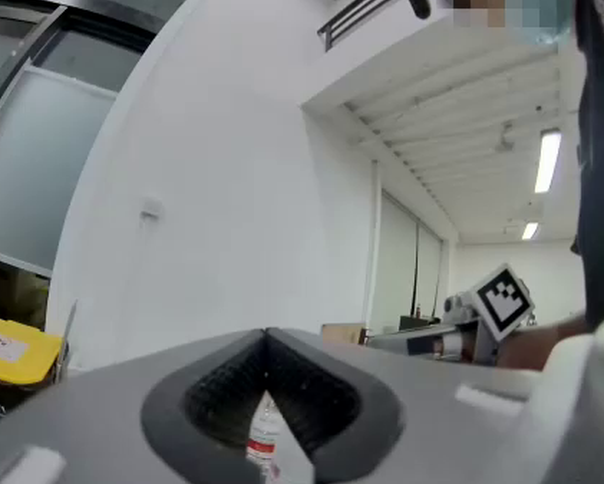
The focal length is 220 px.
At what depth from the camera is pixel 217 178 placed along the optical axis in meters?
1.105

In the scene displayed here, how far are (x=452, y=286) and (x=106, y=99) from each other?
253.76 inches

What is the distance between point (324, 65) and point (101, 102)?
1.670 meters

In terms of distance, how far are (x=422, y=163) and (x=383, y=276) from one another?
1487 millimetres

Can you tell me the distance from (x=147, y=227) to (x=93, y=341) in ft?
1.982

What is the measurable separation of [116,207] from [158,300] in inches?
19.41

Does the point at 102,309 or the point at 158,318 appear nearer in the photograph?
the point at 102,309

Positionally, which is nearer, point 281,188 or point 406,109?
point 281,188

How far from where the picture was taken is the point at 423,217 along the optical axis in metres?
3.674

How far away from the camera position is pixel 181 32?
88.5cm

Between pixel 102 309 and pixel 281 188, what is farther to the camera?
pixel 281 188

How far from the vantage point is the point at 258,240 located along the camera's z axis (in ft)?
4.245

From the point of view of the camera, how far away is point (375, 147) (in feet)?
7.220

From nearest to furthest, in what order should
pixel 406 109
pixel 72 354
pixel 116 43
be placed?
pixel 72 354, pixel 116 43, pixel 406 109

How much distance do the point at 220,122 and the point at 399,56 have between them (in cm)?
120.6

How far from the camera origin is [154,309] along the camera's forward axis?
0.874 meters

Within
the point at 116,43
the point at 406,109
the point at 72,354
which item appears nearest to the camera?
the point at 72,354

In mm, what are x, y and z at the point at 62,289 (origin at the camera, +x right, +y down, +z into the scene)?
(-995, 230, 575)

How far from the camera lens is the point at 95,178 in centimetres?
66.7

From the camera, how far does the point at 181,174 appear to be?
0.965 m

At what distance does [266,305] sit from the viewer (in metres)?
1.329

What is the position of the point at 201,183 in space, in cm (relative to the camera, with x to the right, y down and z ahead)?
(-52.8, -31.5, 104.2)

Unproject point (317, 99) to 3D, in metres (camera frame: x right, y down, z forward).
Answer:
(0.161, -1.114, 1.532)
